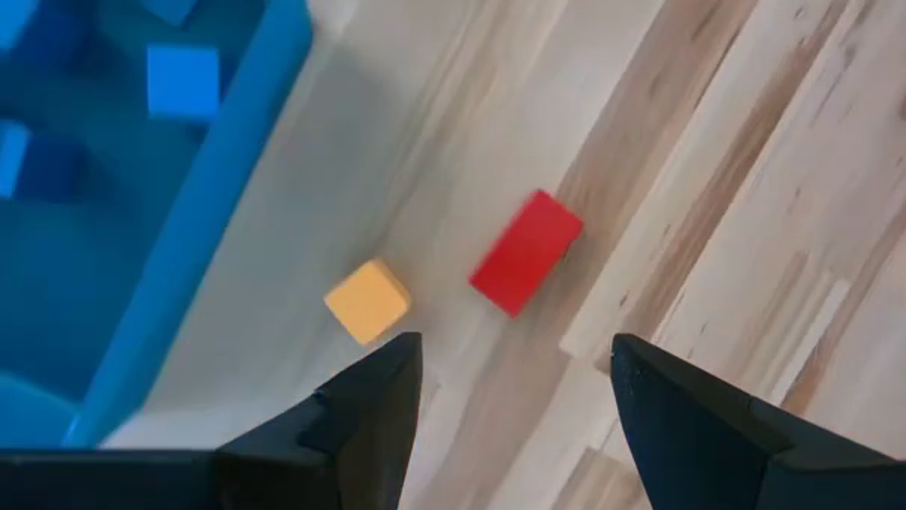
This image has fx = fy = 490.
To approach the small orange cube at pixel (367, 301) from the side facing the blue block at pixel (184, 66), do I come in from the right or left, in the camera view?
left

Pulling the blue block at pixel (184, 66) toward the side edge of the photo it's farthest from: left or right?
right

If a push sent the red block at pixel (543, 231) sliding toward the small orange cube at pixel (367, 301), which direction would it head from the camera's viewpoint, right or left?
left

